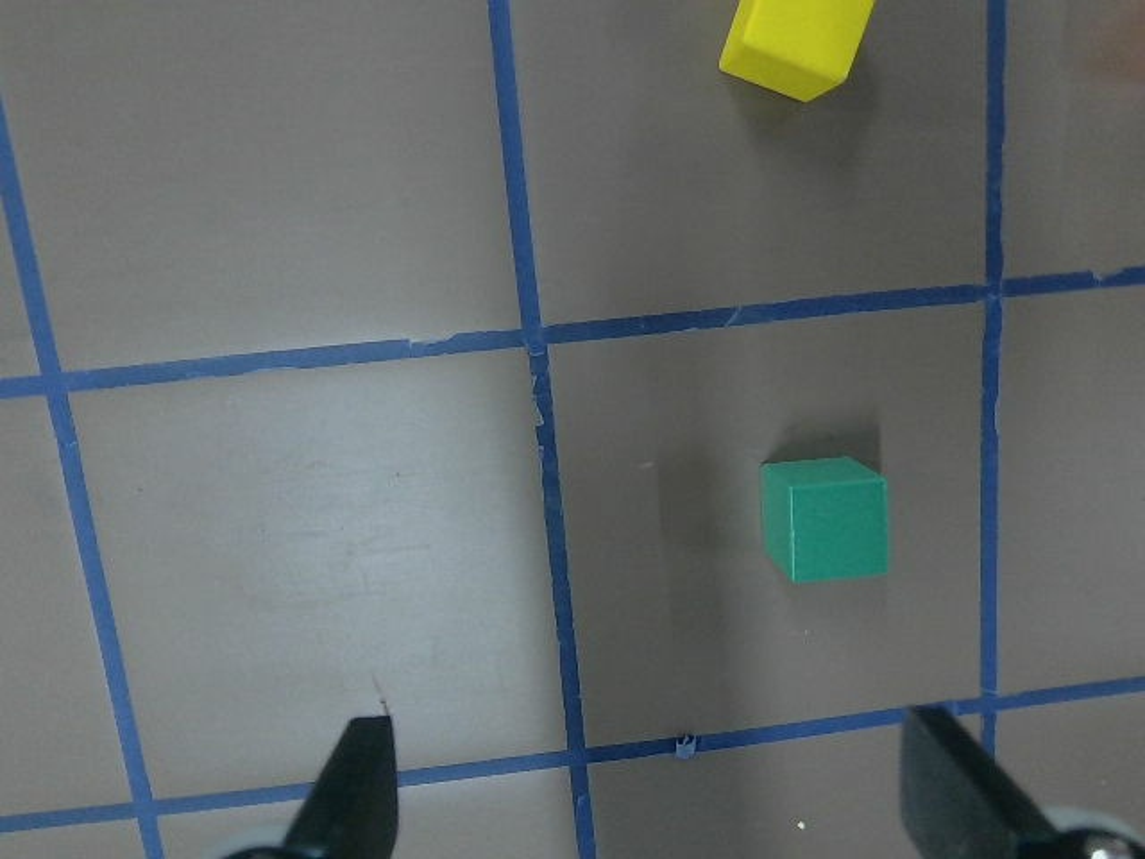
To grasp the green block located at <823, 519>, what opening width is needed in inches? Around 2.5 inches across.
